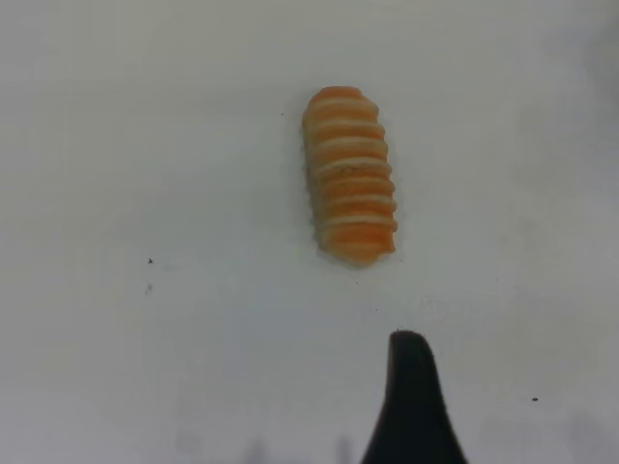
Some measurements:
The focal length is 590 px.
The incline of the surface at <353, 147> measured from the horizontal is 6 deg.
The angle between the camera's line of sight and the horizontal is 68 deg.
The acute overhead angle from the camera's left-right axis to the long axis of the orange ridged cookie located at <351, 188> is 84 deg.
